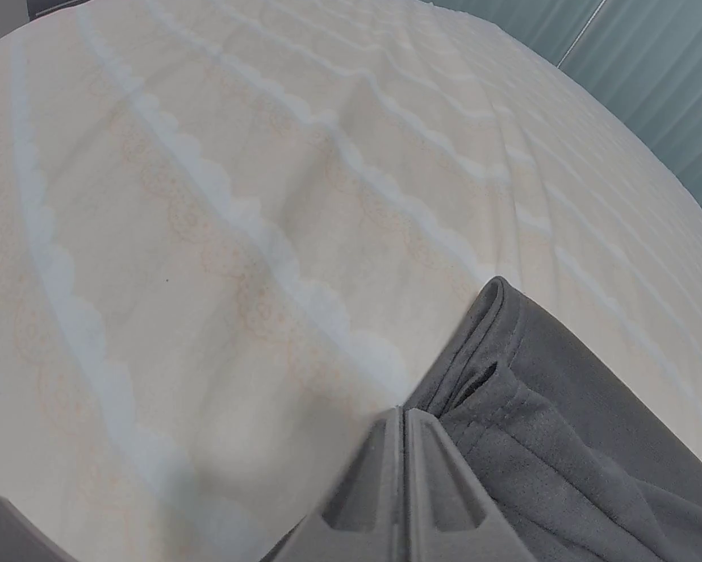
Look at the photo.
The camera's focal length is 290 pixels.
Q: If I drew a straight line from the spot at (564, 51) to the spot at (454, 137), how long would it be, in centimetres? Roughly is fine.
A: About 146 centimeters
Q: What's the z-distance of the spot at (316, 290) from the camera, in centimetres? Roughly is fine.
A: About 12 centimeters
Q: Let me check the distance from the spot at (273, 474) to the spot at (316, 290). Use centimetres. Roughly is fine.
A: About 7 centimeters
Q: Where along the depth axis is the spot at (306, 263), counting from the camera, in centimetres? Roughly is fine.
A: About 12 centimeters
